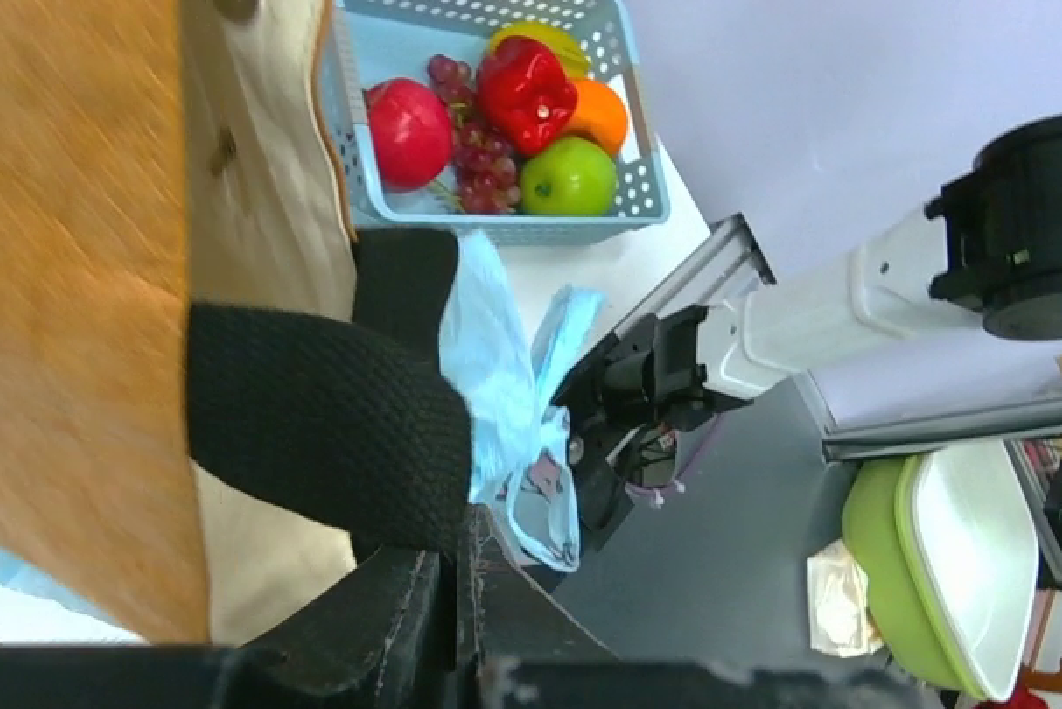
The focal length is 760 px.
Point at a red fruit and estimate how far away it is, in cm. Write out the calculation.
Pixel: (406, 109)
Edges: (402, 79), (422, 186)
Size in pixels = sqrt((422 - 402)**2 + (186 - 79)**2) = 109 px
Real size ~ 7.4 cm
Depth = focal length * real size / size in pixels = 760 * 7.4 / 109 = 51.6 cm
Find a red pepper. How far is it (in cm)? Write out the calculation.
Pixel: (525, 88)
Edges: (488, 54), (562, 128)
Size in pixels = sqrt((562 - 488)**2 + (128 - 54)**2) = 105 px
Real size ~ 8.2 cm
Depth = focal length * real size / size in pixels = 760 * 8.2 / 105 = 59.4 cm
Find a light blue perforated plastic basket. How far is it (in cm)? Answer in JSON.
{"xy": [385, 39], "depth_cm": 60.9}
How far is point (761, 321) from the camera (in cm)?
50.4
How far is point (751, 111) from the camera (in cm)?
77.5
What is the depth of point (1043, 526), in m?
1.268
